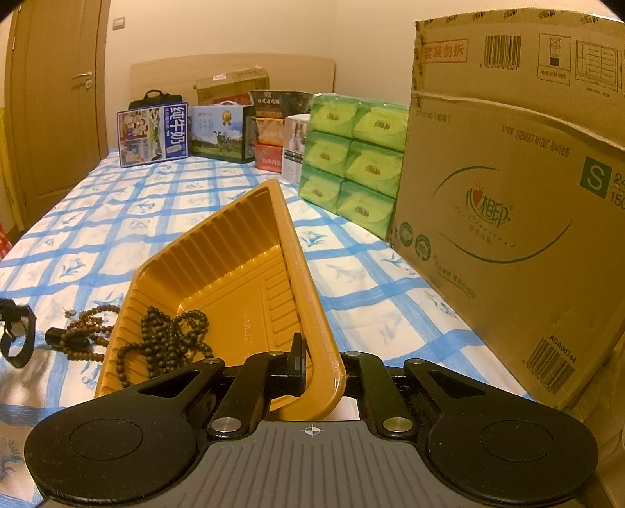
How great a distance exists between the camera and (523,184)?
0.762 ft

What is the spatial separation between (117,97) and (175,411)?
6.916 ft

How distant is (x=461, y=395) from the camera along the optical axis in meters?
0.065

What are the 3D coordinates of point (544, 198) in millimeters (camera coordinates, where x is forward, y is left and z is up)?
(211, -224, 68)

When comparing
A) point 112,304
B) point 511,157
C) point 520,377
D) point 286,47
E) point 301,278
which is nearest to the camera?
point 301,278

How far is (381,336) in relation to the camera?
0.326m

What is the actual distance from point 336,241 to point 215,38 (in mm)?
1755

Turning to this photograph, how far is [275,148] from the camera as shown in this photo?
2.687 ft

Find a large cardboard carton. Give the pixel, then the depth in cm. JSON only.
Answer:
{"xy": [508, 203], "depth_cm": 25.8}

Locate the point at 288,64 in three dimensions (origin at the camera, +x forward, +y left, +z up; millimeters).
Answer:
(1562, 160, 1336)

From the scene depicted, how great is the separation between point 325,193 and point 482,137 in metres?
0.387

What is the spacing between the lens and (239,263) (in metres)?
0.337

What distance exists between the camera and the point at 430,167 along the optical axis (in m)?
0.379

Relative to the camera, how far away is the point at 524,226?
24.2 cm

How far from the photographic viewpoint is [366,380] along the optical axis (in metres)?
0.079

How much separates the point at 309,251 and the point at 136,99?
1.752m

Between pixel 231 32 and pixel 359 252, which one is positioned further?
pixel 231 32

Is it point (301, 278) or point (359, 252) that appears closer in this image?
point (301, 278)
